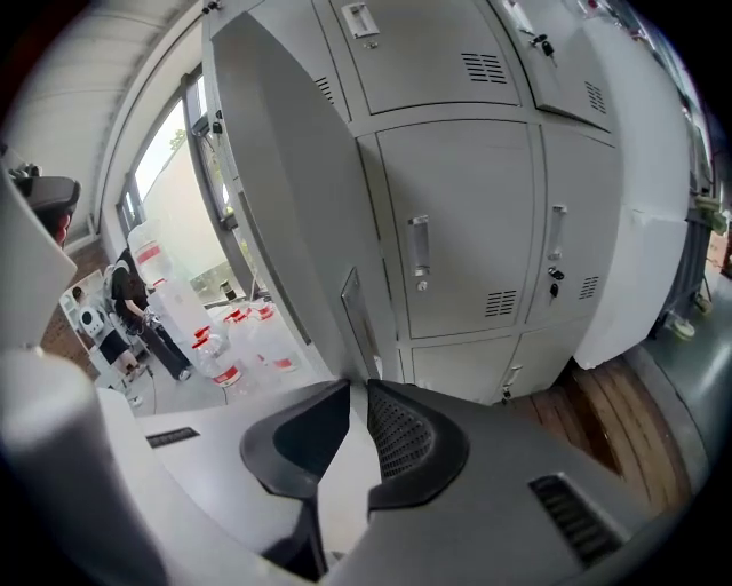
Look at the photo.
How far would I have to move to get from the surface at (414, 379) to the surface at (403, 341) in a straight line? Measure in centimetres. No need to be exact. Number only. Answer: 17
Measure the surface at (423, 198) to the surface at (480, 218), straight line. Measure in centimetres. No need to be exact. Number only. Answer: 11
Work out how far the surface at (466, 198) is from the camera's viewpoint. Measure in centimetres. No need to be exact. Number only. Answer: 24
